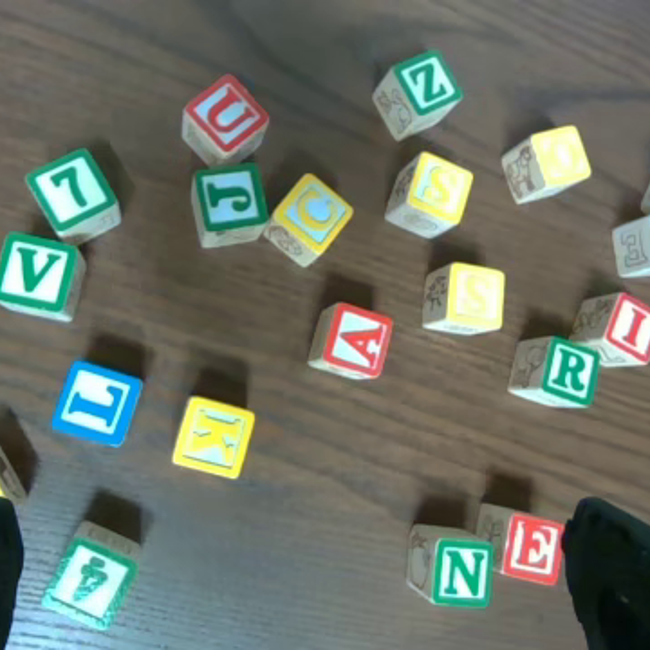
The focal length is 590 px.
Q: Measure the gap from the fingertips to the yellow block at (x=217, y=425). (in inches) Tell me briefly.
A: 6.5 inches away.
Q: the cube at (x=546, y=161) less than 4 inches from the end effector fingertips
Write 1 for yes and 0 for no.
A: 0
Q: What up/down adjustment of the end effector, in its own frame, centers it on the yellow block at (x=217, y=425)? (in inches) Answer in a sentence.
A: It's 3.2 inches down.
